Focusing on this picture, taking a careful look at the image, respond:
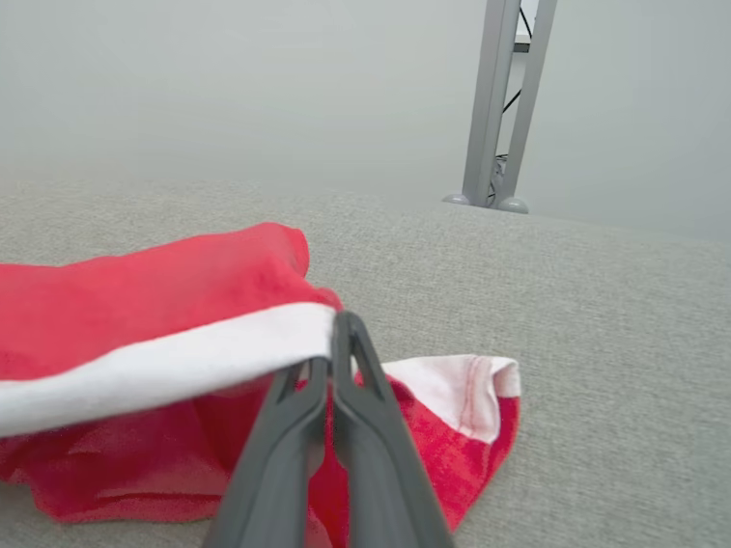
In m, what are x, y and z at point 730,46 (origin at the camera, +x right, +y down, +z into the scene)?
(0.356, -0.222, 0.490)

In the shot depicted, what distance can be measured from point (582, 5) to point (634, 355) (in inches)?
17.22

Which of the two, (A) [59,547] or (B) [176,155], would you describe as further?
(B) [176,155]

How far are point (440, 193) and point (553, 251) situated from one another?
367 millimetres

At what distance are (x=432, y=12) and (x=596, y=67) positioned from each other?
7.35 inches

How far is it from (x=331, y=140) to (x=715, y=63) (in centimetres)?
42.5

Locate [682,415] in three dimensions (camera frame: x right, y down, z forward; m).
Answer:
(0.122, 0.055, 0.191)

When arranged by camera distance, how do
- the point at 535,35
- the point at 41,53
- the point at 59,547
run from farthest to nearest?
the point at 41,53, the point at 535,35, the point at 59,547

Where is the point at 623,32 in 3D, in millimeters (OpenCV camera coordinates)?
(262, -248, 510)

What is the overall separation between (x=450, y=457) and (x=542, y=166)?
1.720ft

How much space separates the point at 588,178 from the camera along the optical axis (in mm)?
598

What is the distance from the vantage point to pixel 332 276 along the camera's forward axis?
0.256m

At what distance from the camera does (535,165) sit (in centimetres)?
61.0

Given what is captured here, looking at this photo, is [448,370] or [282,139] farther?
[282,139]

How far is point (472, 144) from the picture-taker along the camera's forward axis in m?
0.610

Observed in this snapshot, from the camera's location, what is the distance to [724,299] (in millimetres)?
261

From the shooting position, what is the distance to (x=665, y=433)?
0.603 ft

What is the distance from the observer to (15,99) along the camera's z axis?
2.522 ft

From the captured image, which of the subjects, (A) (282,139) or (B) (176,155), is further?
(B) (176,155)

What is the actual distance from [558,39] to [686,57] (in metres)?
0.124

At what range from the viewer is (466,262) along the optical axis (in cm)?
27.9

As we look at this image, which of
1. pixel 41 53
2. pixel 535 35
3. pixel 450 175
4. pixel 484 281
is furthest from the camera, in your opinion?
pixel 41 53

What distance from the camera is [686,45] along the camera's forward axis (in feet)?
1.642
